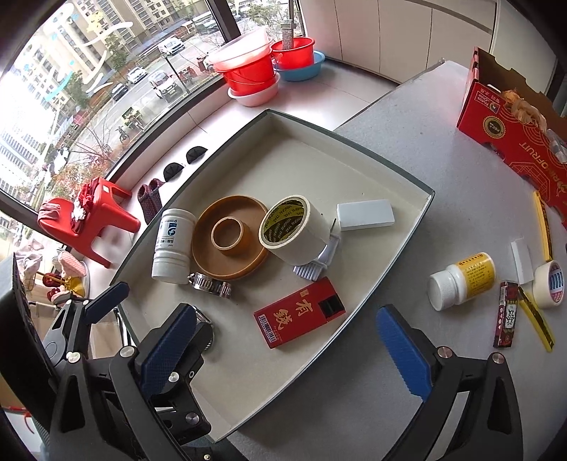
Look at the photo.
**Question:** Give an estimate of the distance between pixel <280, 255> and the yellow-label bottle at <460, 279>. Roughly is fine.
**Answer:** Around 14 centimetres

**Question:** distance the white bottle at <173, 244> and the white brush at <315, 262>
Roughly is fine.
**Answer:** Around 13 centimetres

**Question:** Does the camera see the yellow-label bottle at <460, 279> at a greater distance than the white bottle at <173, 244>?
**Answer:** No

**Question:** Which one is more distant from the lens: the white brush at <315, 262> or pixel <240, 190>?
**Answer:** Pixel <240, 190>

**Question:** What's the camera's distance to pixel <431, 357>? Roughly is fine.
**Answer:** Around 6 centimetres

